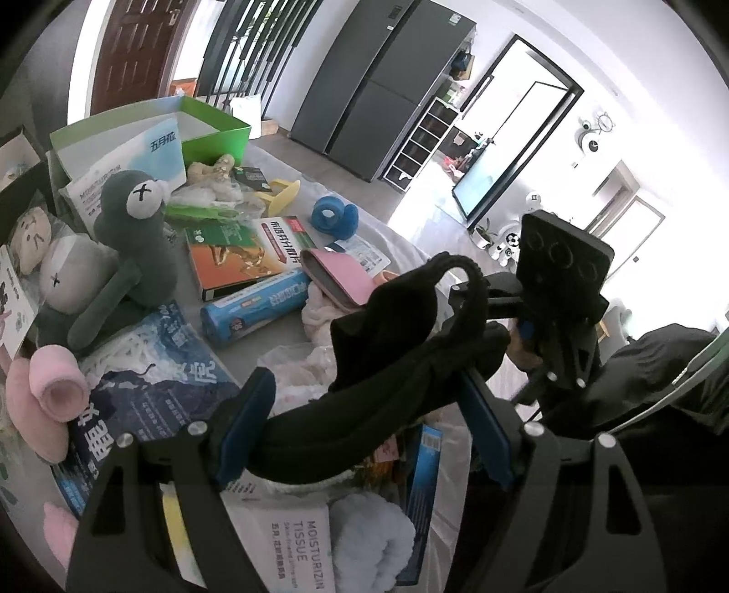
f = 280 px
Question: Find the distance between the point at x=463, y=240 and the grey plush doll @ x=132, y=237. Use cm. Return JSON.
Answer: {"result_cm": 273.5}

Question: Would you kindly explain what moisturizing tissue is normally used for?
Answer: It is normally used for gently wiping the face, nose or hands.

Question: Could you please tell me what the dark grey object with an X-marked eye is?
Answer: A plush toy

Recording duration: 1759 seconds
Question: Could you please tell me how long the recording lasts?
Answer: 1759 seconds

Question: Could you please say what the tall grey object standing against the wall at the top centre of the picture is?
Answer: It appears to be a refrigerator.

